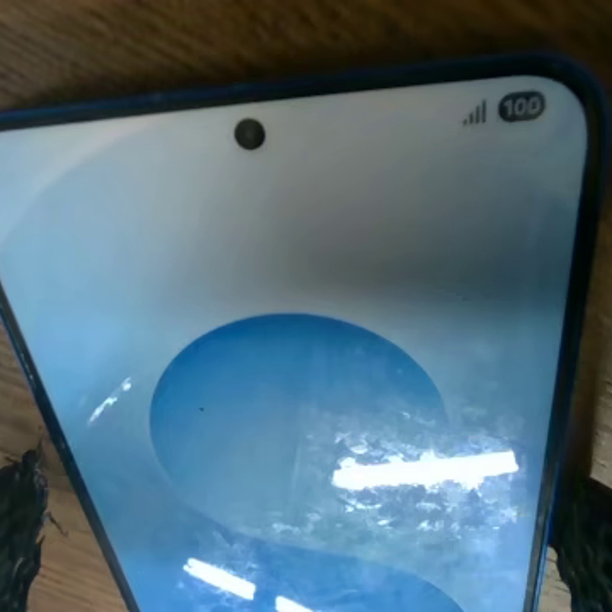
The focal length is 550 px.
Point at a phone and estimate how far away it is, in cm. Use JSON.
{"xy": [283, 255], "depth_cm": 7.1}
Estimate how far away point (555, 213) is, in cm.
6.7
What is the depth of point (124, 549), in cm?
10.3
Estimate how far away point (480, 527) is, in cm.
9.4
